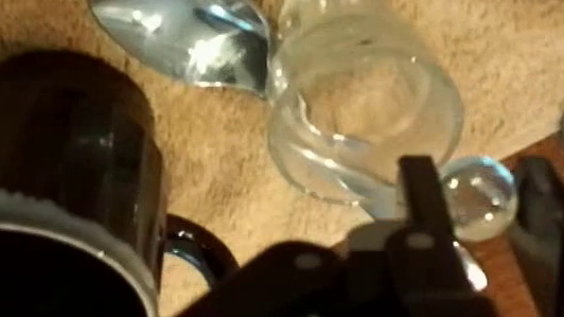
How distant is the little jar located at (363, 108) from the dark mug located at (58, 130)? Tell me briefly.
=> The dark mug located at (58, 130) and the little jar located at (363, 108) are 8.9 centimeters apart.
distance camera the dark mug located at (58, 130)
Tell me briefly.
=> The depth of the dark mug located at (58, 130) is 21.1 centimeters.
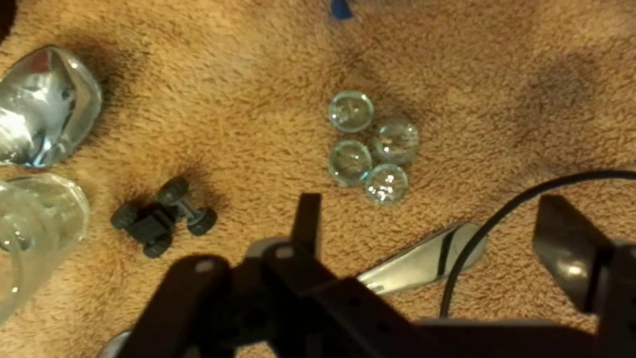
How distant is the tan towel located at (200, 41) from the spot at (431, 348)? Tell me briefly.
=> The spot at (431, 348) and the tan towel located at (200, 41) are 16.0 centimeters apart.
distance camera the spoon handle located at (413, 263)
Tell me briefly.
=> The depth of the spoon handle located at (413, 263) is 21.4 centimeters.
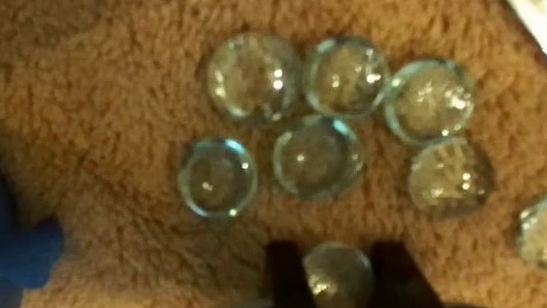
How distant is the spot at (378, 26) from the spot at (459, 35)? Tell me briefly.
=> The spot at (459, 35) and the spot at (378, 26) are 1.7 centimeters apart.
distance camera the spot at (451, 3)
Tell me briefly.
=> The depth of the spot at (451, 3) is 15.5 centimeters.
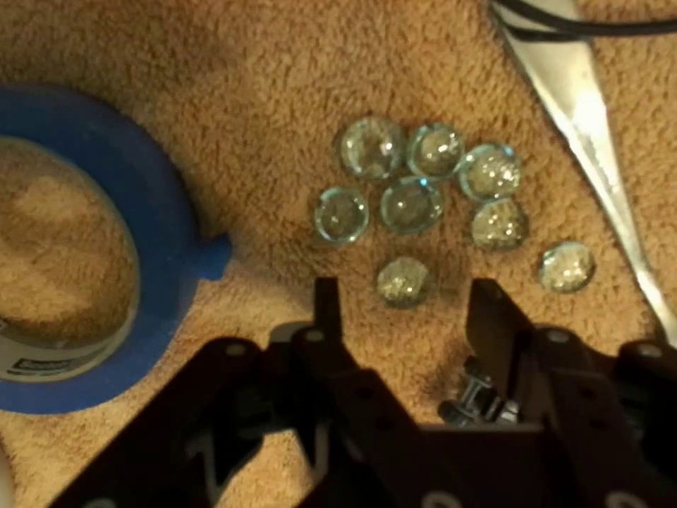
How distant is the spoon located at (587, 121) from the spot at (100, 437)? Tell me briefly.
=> The spot at (100, 437) and the spoon located at (587, 121) are 21.1 centimeters apart.
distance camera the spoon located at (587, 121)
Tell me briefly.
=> The depth of the spoon located at (587, 121) is 16.4 centimeters.
